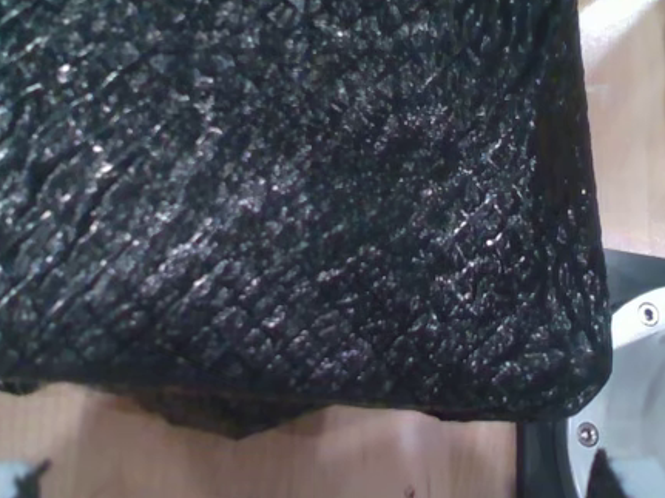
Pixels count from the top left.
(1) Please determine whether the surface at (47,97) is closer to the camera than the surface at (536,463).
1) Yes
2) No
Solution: 1)
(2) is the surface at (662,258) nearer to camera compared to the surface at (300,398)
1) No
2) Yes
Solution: 1)
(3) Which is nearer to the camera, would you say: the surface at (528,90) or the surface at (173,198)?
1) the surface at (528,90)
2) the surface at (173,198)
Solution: 2)
